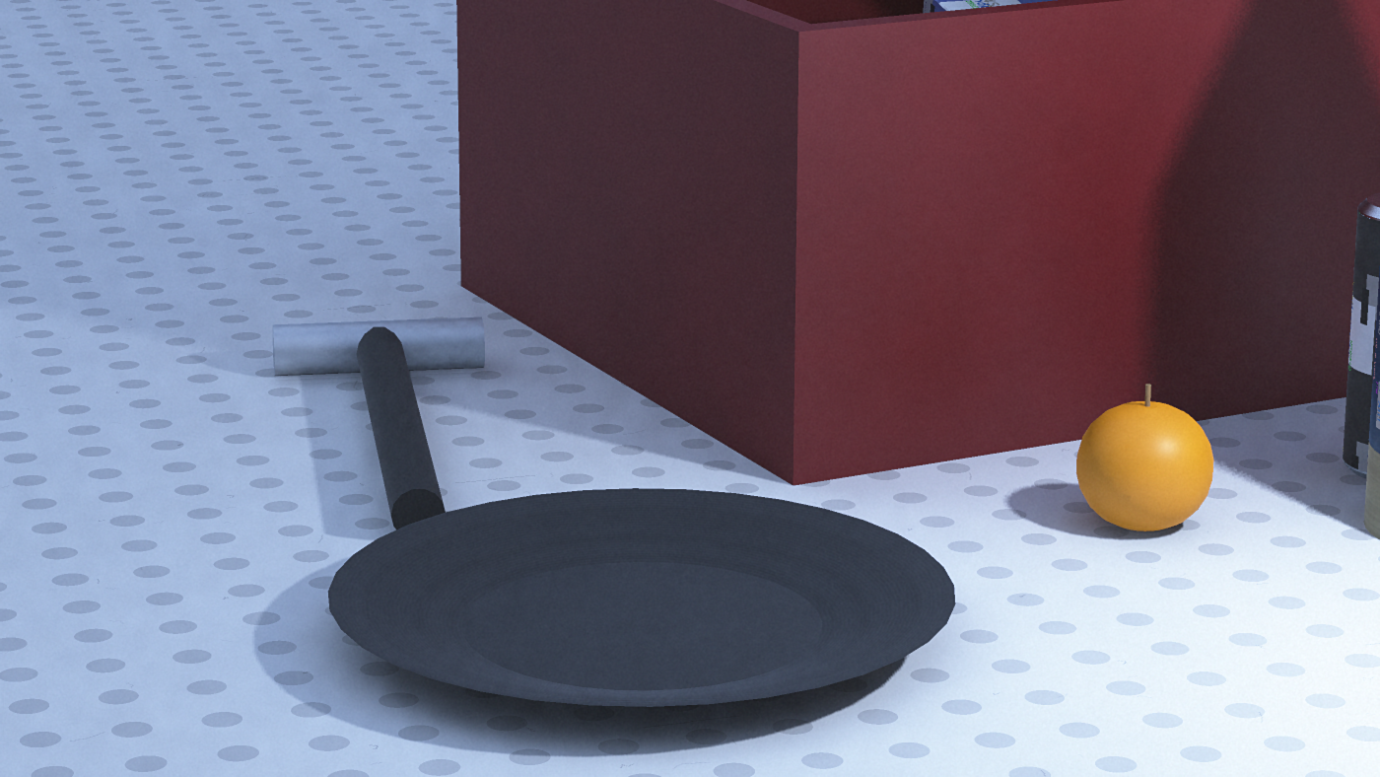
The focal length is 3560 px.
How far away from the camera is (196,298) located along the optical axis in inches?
79.33

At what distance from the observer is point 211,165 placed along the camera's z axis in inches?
91.49

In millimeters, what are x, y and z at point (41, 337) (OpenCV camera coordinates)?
(-353, -28, 1938)

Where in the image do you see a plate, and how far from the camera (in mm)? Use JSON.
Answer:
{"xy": [642, 597], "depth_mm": 1543}

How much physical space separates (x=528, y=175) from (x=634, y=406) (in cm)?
17.9

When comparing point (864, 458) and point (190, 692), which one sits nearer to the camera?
point (190, 692)

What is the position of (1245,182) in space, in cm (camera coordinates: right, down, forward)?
(27.7, -10.3, 177.5)

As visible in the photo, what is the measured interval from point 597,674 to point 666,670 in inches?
1.13

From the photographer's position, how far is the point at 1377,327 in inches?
63.72

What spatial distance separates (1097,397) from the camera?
176.9cm

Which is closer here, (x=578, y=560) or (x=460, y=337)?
(x=578, y=560)

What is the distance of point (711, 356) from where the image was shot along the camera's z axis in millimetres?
1762

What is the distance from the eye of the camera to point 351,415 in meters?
1.805

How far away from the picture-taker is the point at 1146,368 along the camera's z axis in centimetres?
177.8

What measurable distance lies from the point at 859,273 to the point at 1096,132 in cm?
14.2

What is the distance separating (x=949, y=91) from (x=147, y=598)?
447mm

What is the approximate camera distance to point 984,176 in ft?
5.589
